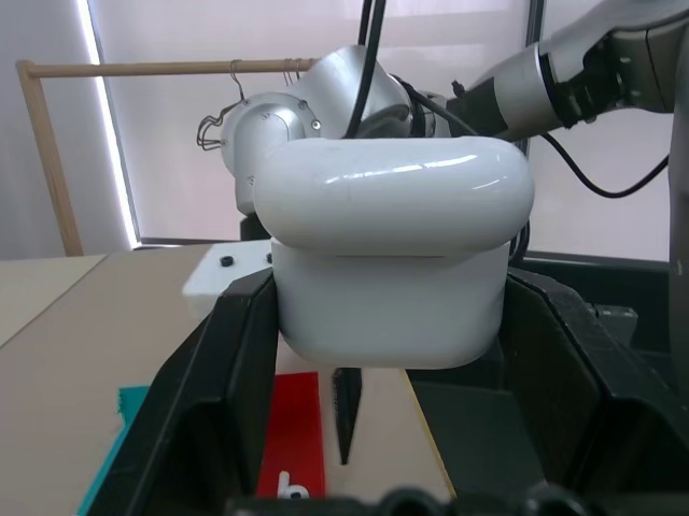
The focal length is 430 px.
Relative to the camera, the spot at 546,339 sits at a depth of 73 millimetres.
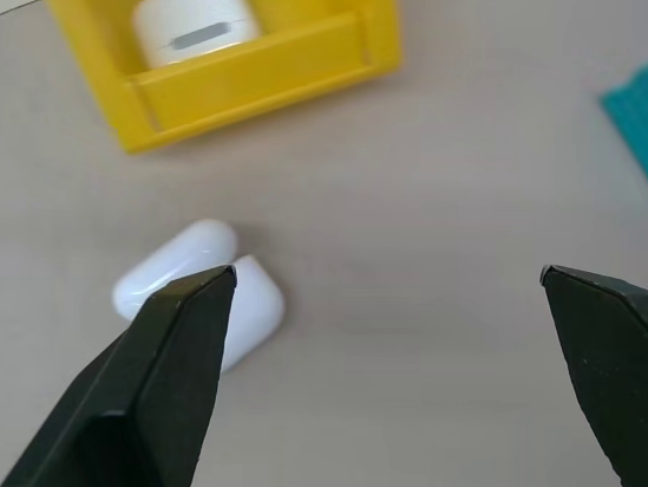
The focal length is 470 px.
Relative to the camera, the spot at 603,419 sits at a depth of 75 millimetres.
